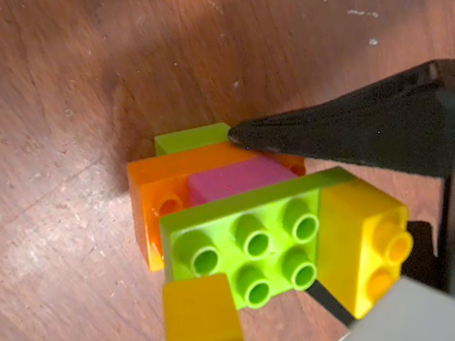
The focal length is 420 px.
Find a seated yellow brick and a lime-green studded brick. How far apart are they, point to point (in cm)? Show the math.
Seated yellow brick: at (363, 216), depth ≈ 12.4 cm
Lime-green studded brick: at (250, 235), depth ≈ 12.5 cm
Difference across the image ≈ 3.3 cm
Depth difference = 12.5 - 12.4 = 0.1 cm
Distance = √(difference across the image² + depth difference²) = √(3.3² + 0.1²) = 3.3 cm
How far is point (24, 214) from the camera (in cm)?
16.7
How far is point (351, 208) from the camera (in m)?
0.127
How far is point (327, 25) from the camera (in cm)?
19.1
